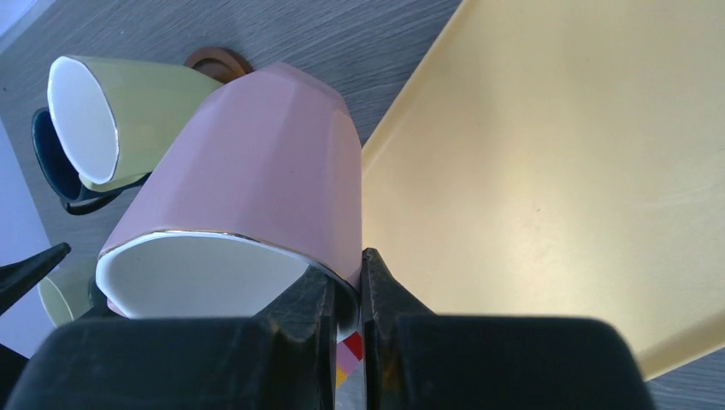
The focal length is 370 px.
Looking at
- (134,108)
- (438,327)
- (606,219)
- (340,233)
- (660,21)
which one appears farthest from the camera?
(134,108)

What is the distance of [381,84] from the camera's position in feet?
0.842

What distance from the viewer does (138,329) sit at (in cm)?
3.3

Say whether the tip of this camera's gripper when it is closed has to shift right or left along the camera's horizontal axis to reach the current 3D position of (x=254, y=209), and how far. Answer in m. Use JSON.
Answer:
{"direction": "left", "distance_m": 0.025}

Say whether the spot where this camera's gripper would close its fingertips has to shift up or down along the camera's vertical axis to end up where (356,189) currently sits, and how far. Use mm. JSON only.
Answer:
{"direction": "up", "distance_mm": 26}

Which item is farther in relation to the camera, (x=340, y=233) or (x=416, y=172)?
(x=416, y=172)

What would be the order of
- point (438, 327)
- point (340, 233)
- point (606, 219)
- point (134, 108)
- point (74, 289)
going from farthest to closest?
point (74, 289) > point (134, 108) > point (606, 219) > point (340, 233) > point (438, 327)

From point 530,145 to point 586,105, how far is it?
35mm

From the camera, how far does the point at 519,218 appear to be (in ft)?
0.761

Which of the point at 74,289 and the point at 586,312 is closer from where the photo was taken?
the point at 586,312

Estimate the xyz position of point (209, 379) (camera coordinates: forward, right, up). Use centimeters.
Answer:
(3.0, -1.2, -1.4)

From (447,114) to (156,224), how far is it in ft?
0.628

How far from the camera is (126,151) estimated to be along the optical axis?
235 millimetres

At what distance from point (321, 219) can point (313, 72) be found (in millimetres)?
202

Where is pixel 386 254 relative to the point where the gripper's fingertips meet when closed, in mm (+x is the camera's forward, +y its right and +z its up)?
(141, 26, -17)

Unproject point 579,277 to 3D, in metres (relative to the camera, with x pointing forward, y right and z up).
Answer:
(0.223, 0.135, -0.041)

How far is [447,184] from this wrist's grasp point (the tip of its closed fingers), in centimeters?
12.4

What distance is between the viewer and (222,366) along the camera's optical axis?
0.101 feet

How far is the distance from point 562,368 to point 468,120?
21.9cm

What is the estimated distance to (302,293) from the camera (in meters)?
0.094

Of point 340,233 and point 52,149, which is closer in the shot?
point 340,233

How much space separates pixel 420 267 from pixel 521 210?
3.36 inches

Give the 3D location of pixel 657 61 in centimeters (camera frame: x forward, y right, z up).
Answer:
(17.9, 14.6, 7.2)

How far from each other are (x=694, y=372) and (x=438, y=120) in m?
0.207

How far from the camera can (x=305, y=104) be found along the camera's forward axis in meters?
0.139

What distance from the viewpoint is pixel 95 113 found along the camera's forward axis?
0.264 metres

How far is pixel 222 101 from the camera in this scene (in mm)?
132
